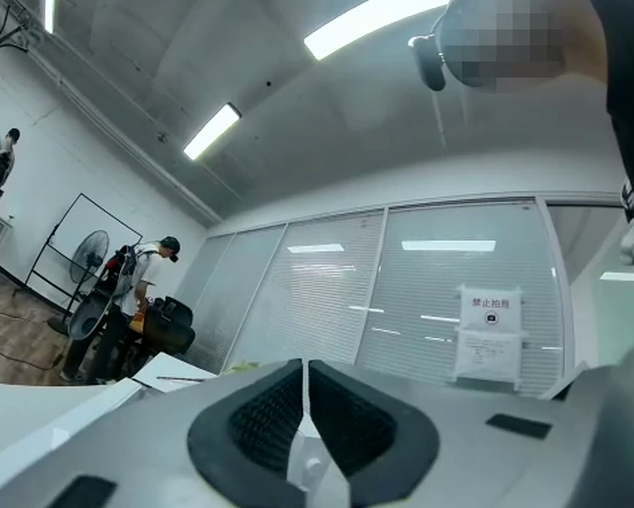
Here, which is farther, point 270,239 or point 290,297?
point 270,239

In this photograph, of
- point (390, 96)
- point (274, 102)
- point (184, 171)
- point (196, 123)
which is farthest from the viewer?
point (184, 171)

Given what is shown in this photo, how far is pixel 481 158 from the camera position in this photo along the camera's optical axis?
139.5 centimetres

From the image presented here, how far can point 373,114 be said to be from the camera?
2.12 meters

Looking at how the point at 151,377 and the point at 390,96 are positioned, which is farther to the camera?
the point at 390,96

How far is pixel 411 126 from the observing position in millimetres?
2075

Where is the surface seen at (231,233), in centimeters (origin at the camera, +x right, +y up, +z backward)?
(-137.1, 33.9, -306.4)

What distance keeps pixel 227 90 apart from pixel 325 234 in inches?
103.43

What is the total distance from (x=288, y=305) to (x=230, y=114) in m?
2.04

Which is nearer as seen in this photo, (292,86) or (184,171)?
(292,86)

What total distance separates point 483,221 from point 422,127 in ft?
5.05

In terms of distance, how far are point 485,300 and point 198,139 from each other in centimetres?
326.4

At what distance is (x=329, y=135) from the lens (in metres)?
2.54

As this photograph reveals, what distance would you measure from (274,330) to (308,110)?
264.1 cm

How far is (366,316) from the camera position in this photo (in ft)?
4.16

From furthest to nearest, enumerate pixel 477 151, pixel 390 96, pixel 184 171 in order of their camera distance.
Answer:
1. pixel 184 171
2. pixel 390 96
3. pixel 477 151

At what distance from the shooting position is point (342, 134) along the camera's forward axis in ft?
8.10

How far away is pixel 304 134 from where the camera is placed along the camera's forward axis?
103.88 inches

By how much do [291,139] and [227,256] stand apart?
1977mm

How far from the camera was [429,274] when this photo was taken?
119.0 cm

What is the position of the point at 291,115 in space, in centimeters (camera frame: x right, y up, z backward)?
(-32.7, 190.3, -244.3)

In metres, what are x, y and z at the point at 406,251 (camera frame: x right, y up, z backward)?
(0.626, 0.015, -1.355)

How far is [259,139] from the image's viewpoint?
2.92 meters
